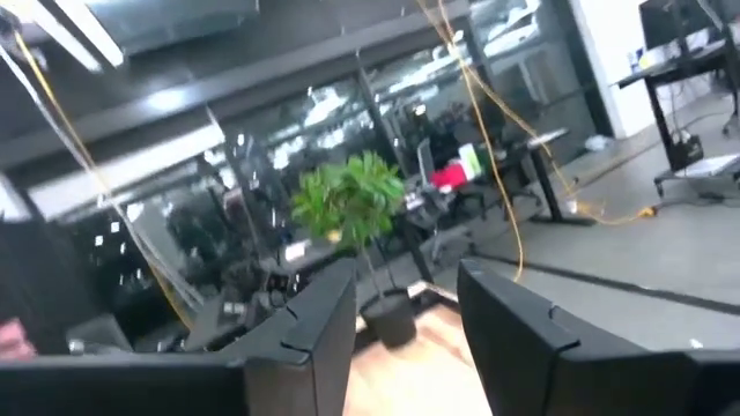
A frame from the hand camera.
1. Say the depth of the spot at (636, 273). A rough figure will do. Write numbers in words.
two hundred twenty centimetres
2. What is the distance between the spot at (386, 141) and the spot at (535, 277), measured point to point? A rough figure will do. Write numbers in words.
two hundred eleven centimetres
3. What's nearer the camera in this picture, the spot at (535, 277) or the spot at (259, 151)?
the spot at (535, 277)
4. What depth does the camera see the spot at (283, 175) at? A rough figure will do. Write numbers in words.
three hundred seventy-one centimetres
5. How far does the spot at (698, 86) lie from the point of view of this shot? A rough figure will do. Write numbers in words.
three hundred sixty-six centimetres
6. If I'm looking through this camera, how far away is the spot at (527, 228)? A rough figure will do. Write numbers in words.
three hundred sixty-four centimetres
